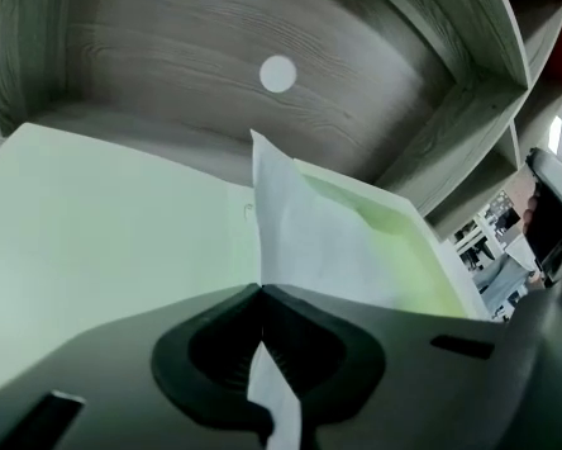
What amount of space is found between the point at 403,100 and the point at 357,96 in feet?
0.311

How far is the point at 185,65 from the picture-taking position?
6.94 inches

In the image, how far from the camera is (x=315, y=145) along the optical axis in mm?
317

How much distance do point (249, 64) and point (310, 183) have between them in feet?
0.590

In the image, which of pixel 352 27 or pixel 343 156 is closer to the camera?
pixel 352 27

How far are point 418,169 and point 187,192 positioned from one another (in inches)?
15.72

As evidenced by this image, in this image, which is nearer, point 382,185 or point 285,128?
point 285,128

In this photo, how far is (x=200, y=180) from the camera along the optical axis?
0.180 m

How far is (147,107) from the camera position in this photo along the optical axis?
207mm

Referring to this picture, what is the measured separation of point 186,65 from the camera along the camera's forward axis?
0.579ft

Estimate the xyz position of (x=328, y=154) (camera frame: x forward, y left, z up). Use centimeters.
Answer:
(33.7, -9.1, 13.0)

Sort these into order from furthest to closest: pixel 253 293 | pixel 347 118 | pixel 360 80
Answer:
pixel 347 118 > pixel 360 80 > pixel 253 293

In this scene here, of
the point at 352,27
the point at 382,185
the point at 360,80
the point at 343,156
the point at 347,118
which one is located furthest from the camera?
the point at 382,185

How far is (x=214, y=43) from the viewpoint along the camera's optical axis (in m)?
0.163

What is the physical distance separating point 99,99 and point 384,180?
0.560 metres

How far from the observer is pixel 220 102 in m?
0.228

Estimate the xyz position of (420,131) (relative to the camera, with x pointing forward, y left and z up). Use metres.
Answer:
(0.315, -0.289, 0.177)

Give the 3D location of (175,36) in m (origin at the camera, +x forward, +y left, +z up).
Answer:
(0.142, 0.126, 0.228)

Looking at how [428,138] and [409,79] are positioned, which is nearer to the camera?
[409,79]

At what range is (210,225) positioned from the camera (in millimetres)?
169

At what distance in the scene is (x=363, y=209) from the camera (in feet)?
0.779

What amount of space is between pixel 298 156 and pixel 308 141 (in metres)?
0.034

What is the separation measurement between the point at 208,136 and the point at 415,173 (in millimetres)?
387
